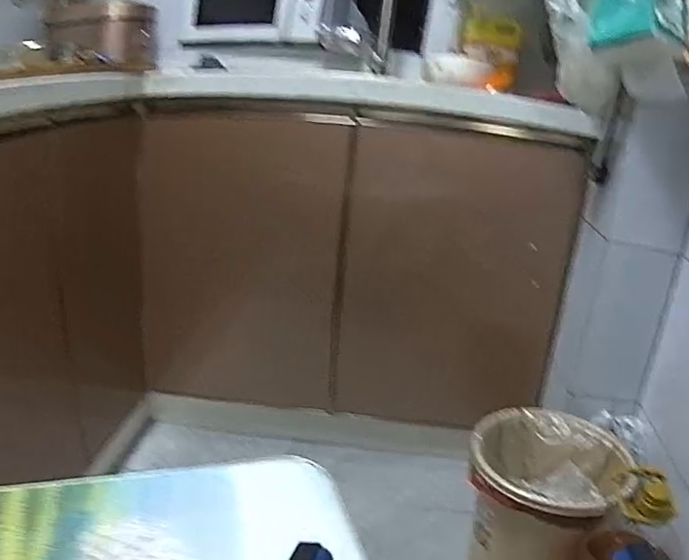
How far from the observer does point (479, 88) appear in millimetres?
1246

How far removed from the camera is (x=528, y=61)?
1497 mm

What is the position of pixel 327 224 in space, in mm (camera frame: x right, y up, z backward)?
(-36, 110, -1173)

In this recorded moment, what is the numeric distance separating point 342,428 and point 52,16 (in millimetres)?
1368

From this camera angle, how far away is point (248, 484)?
0.497m

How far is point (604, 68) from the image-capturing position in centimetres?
84.5

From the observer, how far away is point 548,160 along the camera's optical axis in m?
1.066

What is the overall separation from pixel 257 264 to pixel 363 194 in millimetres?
262

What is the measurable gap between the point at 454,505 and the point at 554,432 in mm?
310

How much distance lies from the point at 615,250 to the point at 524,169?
24.6cm

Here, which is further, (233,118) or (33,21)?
(33,21)

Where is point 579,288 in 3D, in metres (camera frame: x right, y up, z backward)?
(0.437, -0.007, -1.062)

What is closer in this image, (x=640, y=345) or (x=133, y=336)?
(x=640, y=345)

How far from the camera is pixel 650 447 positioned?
0.907 meters

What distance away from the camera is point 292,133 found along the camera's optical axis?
1129mm

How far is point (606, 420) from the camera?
3.247 feet

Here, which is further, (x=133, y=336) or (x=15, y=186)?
(x=133, y=336)

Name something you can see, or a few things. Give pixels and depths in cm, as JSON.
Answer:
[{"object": "white counter", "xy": [290, 86], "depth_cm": 109.6}]
